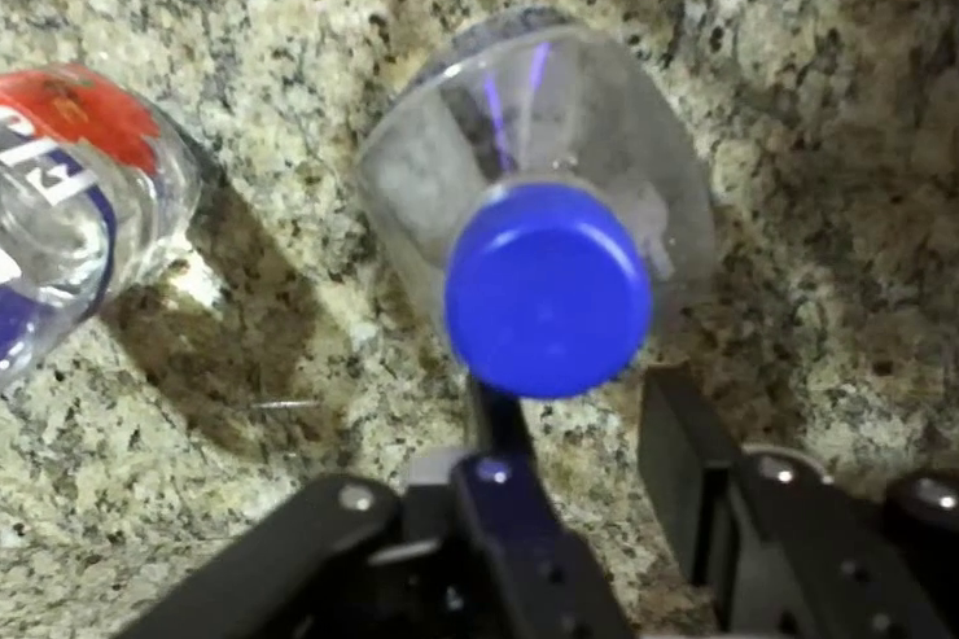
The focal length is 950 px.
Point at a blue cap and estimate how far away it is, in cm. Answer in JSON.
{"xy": [544, 283], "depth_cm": 13.5}
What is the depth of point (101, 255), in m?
0.233
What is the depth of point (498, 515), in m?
0.116
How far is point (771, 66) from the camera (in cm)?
29.0
